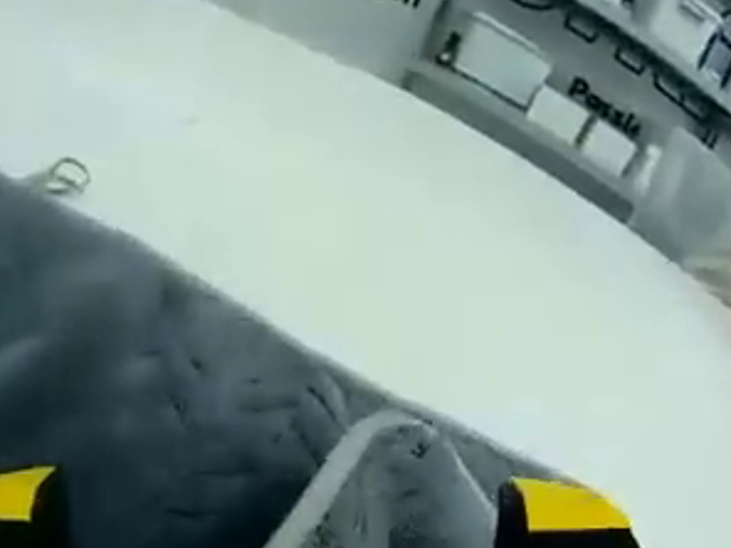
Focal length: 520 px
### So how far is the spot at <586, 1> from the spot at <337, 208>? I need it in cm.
179.0

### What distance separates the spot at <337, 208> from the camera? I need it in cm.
38.3

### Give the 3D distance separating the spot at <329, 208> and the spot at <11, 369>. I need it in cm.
26.3

